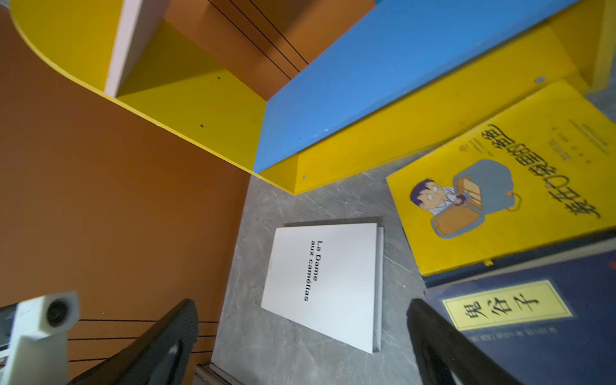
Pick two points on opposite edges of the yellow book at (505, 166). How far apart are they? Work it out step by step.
Actual size ≈ 15.0 cm
Opposite edges: (489, 119), (534, 248)
Apparent size = sqrt((534 - 489)^2 + (248 - 119)^2) = 137 px
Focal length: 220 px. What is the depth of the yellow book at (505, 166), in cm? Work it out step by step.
Depth = focal length * actual size / apparent size = 220 * 15.0 / 137 = 24.1 cm
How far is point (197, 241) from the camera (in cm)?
69.5
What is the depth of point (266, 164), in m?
0.45
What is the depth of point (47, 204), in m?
0.49
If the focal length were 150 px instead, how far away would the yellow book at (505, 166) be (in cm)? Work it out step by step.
Depth = focal length * actual size / apparent size = 150 * 15.0 / 137 = 16.4 cm
